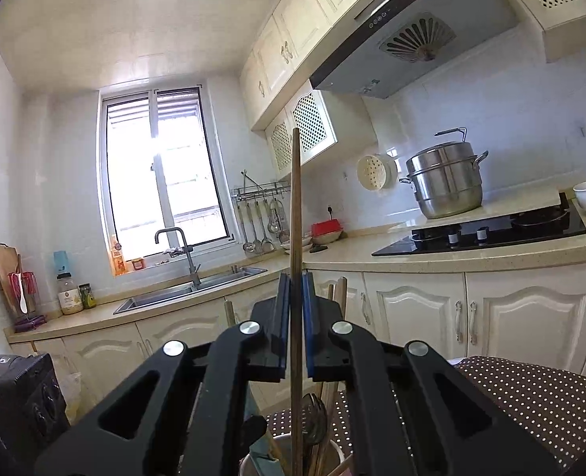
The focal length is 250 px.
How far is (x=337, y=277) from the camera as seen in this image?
0.975 meters

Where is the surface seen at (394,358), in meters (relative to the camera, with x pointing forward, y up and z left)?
(0.068, -0.040, -0.033)

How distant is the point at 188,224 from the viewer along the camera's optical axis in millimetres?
1565

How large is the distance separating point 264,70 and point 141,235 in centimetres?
134.4

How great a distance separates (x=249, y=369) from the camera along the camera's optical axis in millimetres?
67

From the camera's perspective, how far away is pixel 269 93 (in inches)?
51.79

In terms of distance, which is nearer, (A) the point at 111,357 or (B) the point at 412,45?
(B) the point at 412,45

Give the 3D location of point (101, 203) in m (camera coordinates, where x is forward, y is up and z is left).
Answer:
(1.220, 0.194, 1.236)

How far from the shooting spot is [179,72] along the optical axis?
139.2 centimetres

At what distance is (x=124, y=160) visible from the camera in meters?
1.366

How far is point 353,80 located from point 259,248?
1.168m

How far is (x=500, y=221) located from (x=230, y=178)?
60.42 inches

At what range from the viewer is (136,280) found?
127.4cm

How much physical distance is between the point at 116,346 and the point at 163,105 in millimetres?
1674

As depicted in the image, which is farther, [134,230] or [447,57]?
[134,230]

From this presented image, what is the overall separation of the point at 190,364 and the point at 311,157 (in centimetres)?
136.9

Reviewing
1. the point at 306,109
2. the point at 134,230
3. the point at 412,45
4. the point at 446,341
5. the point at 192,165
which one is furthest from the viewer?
the point at 192,165

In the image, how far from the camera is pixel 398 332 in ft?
2.422

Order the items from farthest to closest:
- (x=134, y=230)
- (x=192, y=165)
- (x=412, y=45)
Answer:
(x=192, y=165)
(x=134, y=230)
(x=412, y=45)

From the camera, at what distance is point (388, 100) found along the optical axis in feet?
3.543

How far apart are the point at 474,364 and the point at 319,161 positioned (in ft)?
4.486

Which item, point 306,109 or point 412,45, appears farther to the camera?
point 306,109

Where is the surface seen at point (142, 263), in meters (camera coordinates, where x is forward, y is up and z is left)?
(1.328, -0.178, 0.944)
